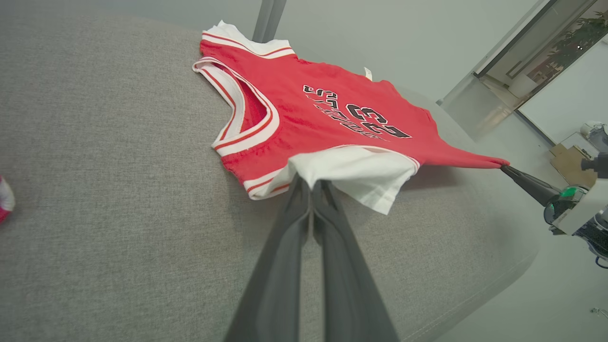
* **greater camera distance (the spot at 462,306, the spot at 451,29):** The spot at 451,29.
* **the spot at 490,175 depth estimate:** 50.7 centimeters.
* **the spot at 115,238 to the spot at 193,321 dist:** 7.9 centimeters.
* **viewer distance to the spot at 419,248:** 28.1 centimeters.
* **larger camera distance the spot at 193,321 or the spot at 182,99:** The spot at 182,99.
